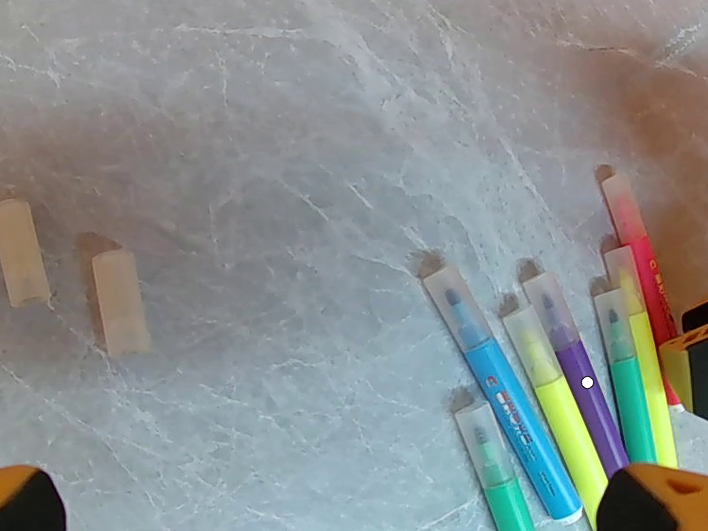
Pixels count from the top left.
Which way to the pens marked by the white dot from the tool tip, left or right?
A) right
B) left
A)
